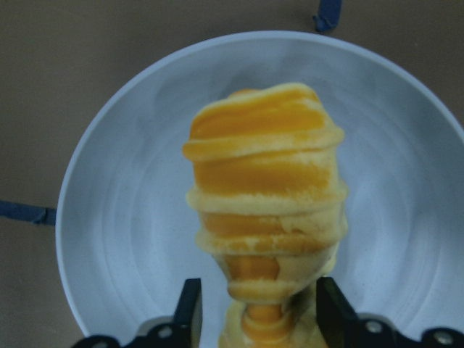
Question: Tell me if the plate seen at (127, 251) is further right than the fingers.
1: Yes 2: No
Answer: 2: No

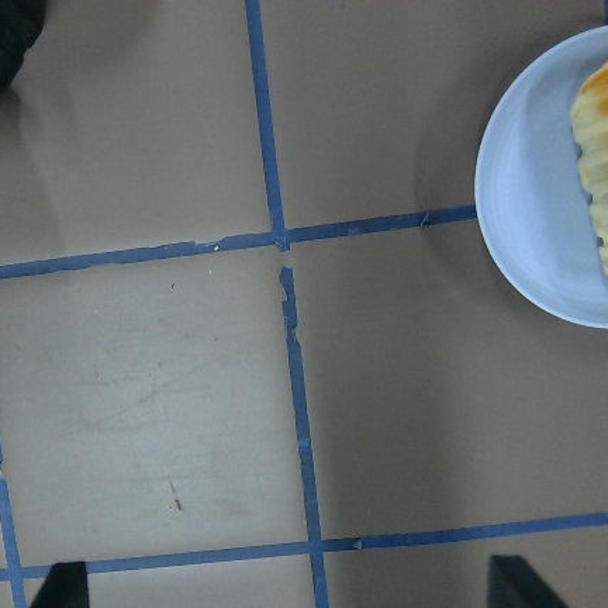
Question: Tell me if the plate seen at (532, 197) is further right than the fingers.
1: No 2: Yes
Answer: 2: Yes

